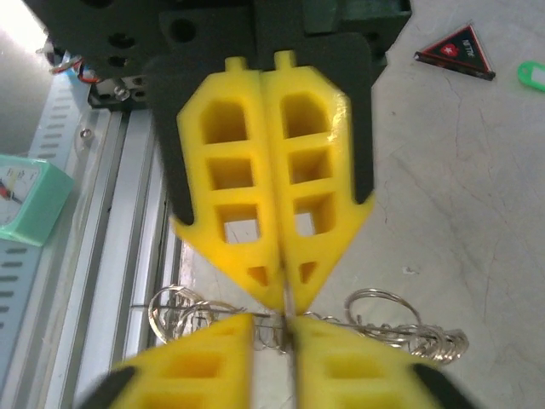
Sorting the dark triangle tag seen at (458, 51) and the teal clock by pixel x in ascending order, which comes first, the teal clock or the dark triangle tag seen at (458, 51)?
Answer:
The teal clock
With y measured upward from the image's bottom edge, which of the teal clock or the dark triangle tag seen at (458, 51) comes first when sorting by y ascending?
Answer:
The teal clock
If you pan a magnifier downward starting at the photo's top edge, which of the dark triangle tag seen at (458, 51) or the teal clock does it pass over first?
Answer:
The dark triangle tag
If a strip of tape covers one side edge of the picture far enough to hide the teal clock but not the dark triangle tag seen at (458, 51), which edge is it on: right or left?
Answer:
Left
